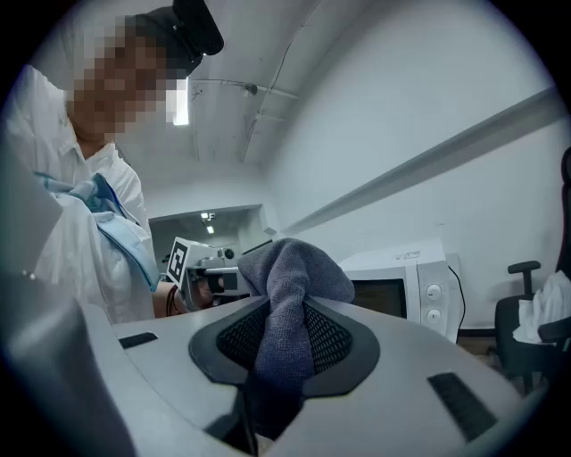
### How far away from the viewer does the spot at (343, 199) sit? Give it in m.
Its depth is about 1.314 m.

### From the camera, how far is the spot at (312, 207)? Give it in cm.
The spot at (312, 207) sits about 160.9 cm away.

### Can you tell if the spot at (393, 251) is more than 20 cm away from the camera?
Yes.

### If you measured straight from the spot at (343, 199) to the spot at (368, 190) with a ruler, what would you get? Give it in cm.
Looks like 27.6 cm.

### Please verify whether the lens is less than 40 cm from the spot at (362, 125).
No.

